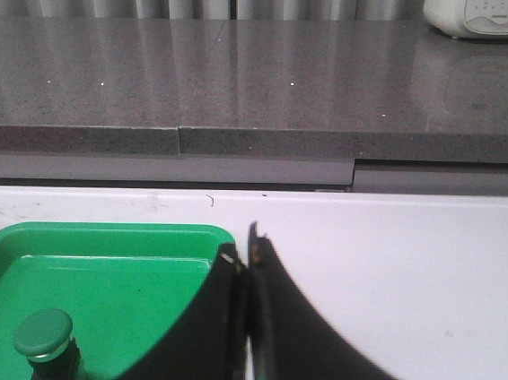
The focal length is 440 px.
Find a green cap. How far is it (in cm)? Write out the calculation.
Location: (41, 335)
Edge pixels: (43, 310), (43, 360)
Apparent size = 360 − 310 = 50 px
Real size ≈ 3.3 cm
Depth = focal length × real size / apparent size = 440 × 3.3 / 50 = 29.0 cm
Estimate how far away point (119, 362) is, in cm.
36.8
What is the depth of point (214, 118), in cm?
57.6
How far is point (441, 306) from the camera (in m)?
0.417
